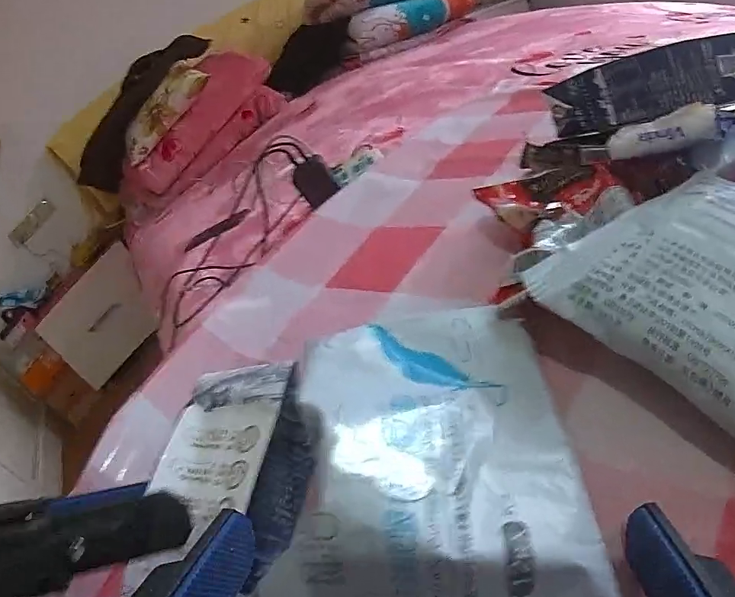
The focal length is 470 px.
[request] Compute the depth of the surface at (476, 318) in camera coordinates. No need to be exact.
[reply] 0.17 m.
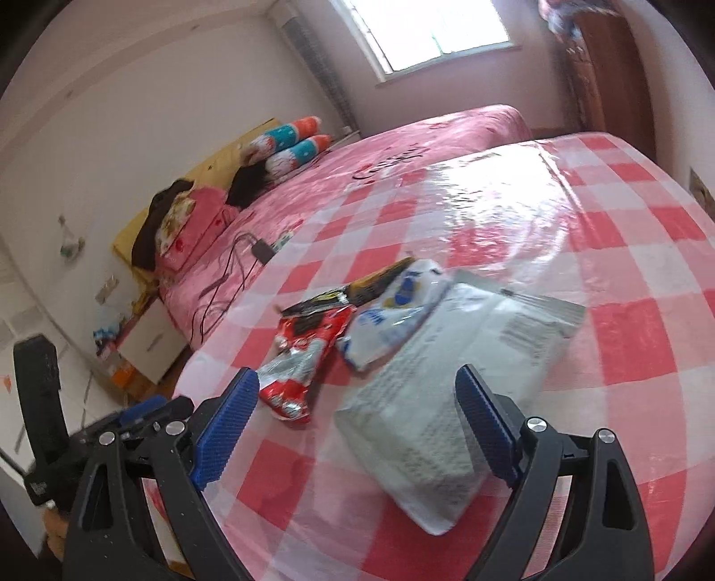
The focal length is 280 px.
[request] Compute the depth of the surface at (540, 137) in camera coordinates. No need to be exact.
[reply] 1.70 m.
